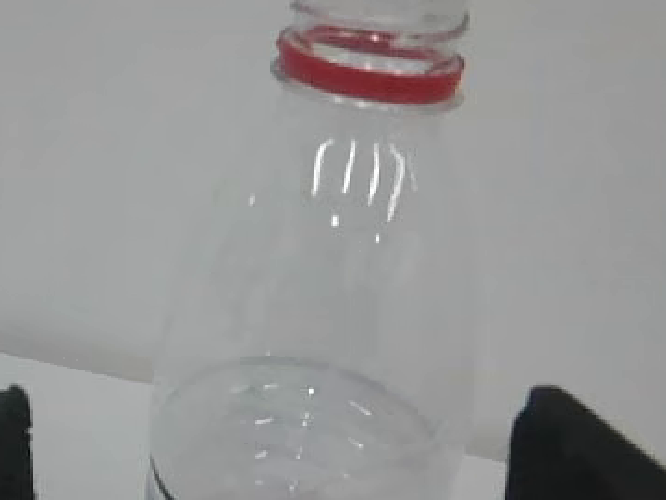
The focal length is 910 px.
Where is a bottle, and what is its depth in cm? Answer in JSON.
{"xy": [309, 404], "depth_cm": 16.8}
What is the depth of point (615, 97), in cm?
34.4
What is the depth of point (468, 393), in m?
0.41
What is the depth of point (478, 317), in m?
0.39
